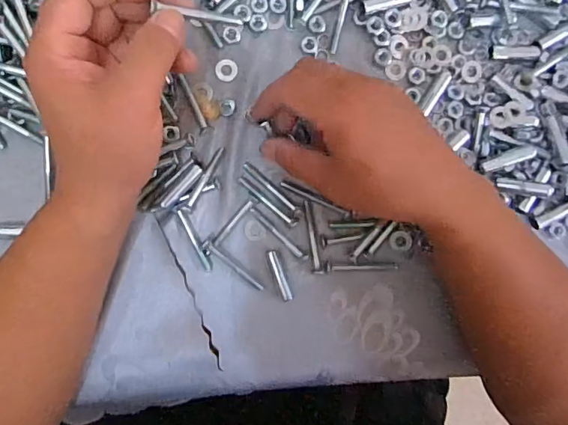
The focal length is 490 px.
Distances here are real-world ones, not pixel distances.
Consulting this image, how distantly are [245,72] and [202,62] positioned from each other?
0.033 meters

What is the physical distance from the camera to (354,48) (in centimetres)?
38.0

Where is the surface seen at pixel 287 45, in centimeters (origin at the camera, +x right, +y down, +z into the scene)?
(0.3, -12.7, 37.4)

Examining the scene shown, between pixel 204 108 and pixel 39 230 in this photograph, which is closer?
pixel 39 230

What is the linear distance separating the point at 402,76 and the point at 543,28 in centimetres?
11.8

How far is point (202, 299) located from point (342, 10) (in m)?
0.241

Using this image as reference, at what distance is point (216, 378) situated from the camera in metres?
0.370

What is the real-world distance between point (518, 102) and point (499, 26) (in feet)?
0.202

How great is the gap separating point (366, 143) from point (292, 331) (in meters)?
0.165

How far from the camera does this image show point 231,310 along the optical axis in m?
0.370

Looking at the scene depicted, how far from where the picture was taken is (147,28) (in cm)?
26.4

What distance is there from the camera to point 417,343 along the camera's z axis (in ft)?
1.261

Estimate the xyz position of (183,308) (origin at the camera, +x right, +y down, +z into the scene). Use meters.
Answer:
(-0.075, 0.072, 0.366)

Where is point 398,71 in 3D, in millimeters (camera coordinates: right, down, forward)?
(89, -110, 382)

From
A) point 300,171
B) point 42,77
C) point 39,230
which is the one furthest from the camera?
point 300,171

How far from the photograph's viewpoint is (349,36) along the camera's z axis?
37.8 cm

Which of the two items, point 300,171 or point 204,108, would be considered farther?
point 204,108

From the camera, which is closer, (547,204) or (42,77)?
(42,77)

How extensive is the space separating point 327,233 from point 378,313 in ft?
0.243

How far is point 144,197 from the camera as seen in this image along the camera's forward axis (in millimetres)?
361

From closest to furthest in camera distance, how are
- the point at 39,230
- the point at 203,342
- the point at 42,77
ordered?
1. the point at 42,77
2. the point at 39,230
3. the point at 203,342

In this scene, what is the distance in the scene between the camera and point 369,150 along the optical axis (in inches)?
11.39

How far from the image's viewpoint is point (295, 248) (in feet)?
1.214
